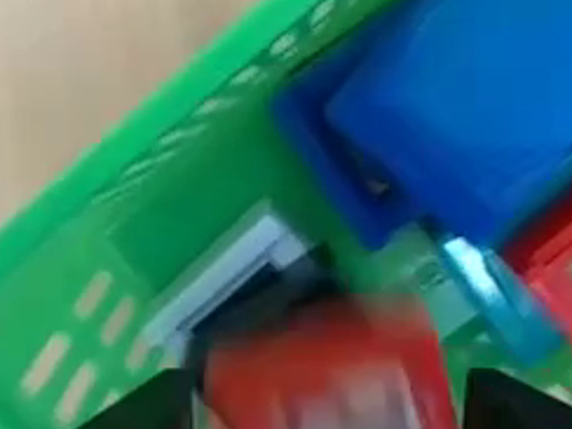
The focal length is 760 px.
[request] Estimate how far from the lens the point at (303, 118) is. Use centimeters.
[reply] Estimated at 14.2 cm.
[request] What's the camera depth reading for the point at (488, 176)? Use centimeters.
[reply] Roughly 12.4 cm.
[request] Tell me if the point at (235, 336) is nearer to the camera than 20 cm.
[reply] yes
[request] the depth at the point at (507, 12)? Use centimeters.
[reply] Estimated at 11.8 cm.
[request] So how far away from us is the point at (460, 223) in this picture? Use centimeters.
[reply] The point at (460, 223) sits about 12.6 cm away.
[request] Estimate how far from the lens the point at (455, 319) is. Use centimeters.
[reply] Depth: 16.4 cm.
[request] What's the 3D distance the point at (280, 193) to the point at (488, 176)? Use centimeters.
[reply] Approximately 4.6 cm.
[request] How far back from the lens is the point at (280, 193)? Use centimeters.
[reply] The camera is 15.5 cm from the point at (280, 193).
